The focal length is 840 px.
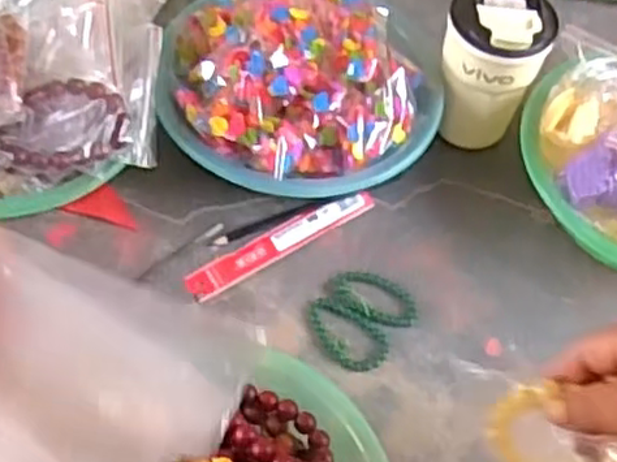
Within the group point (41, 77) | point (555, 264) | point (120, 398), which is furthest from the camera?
point (555, 264)

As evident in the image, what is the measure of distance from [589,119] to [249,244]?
0.29 metres

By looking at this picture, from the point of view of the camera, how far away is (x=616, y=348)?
1.297 feet

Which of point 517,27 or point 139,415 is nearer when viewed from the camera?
point 139,415

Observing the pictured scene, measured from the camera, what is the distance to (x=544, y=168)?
0.67 meters

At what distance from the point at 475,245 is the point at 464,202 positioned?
0.138ft

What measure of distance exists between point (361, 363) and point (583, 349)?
248mm

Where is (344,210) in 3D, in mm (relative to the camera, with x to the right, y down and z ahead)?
(31, -18, 723)

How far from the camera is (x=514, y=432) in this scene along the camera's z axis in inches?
18.10

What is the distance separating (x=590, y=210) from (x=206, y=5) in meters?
0.36

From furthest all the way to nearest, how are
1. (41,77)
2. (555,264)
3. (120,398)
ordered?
(555,264) > (41,77) > (120,398)

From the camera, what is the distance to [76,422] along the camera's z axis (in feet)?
0.95

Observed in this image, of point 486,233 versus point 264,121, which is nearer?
point 264,121

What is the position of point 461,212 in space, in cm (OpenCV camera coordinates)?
(13.3, -1.6, 73.2)

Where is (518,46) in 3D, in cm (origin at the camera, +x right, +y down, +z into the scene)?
(16.2, -14.3, 65.0)

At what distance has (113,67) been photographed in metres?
0.66

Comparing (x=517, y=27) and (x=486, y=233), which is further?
(x=486, y=233)

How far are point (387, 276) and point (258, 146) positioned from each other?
14.9cm

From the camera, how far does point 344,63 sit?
26.40 inches

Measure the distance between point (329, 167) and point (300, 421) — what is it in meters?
0.21

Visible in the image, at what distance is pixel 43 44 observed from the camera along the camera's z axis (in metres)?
0.64

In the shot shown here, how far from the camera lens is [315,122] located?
665 millimetres

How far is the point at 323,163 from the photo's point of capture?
675 mm
